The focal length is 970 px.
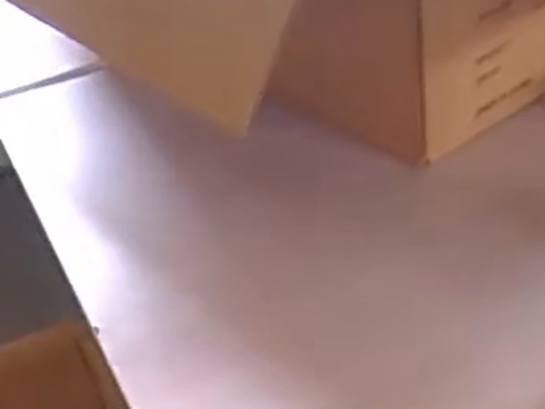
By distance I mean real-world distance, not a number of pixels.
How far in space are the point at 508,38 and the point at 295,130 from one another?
144mm

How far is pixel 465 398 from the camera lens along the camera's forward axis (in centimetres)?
42.8

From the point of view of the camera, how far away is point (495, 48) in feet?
1.87

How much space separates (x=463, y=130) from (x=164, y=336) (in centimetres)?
22.7

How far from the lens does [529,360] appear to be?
1.452 ft

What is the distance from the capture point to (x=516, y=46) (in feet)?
1.91

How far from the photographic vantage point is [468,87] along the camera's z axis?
573mm

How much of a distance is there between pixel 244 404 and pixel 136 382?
2.16 inches

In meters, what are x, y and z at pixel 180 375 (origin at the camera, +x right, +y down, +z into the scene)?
(-0.044, 0.082, 0.463)

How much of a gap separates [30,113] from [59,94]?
2.5 centimetres

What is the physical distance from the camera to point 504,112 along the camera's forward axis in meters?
0.61

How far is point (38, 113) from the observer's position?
705 millimetres

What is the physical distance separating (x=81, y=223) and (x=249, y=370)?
16.4 centimetres

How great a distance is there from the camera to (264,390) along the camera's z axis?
0.45 meters

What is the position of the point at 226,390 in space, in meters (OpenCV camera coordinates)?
(-0.021, 0.087, 0.452)

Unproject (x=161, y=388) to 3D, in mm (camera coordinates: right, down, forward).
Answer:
(-53, 87, 457)

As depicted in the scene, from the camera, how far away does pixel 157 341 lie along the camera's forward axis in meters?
0.49

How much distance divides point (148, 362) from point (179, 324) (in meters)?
0.03
